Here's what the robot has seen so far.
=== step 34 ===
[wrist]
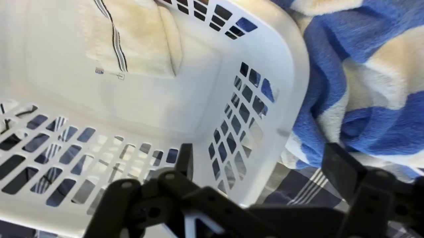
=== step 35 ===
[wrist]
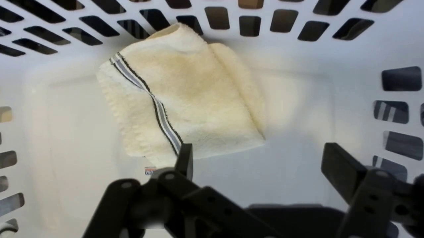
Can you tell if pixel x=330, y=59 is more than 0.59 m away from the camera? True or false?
False.

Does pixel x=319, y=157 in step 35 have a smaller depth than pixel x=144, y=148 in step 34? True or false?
True.

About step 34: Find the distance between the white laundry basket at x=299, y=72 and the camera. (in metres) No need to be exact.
0.28 m.

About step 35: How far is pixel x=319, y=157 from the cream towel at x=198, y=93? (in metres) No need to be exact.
0.17 m.

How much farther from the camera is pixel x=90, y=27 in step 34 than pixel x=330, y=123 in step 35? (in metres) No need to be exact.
0.18 m.

